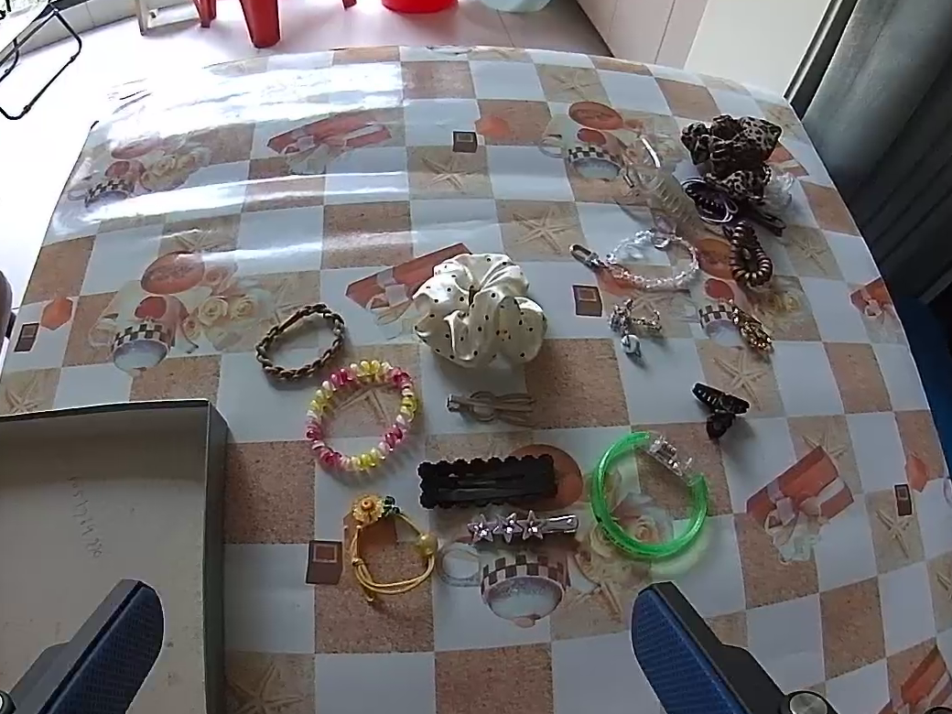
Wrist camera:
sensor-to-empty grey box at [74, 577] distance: 31.0 cm
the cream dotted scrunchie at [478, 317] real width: 7.5 cm
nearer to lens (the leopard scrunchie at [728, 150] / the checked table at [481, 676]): The checked table
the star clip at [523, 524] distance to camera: 31.6 cm
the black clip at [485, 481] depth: 33.0 cm
